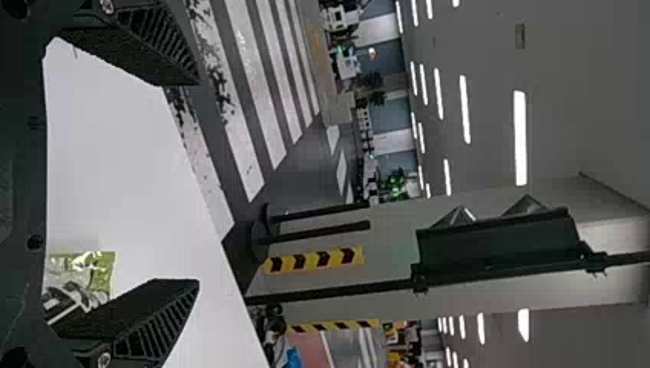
Let me know the depth of the point at (537, 304).
1) 2.41 m 2) 4.85 m
=> 1)
Estimate the camera's range to the point at (279, 51).
1) 0.58 m 2) 1.12 m 3) 4.19 m 4) 2.17 m
=> 3)
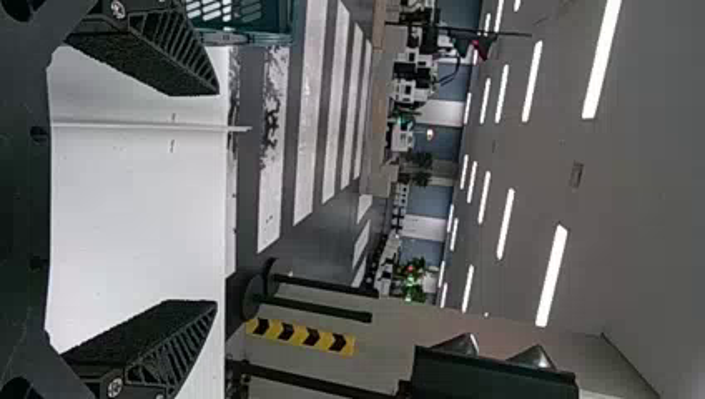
Let me know the depth of the point at (526, 253).
1) 7.44 m 2) 4.96 m
=> 2)
Estimate the camera's range to the point at (187, 296).
1) 0.56 m 2) 1.09 m
=> 1)
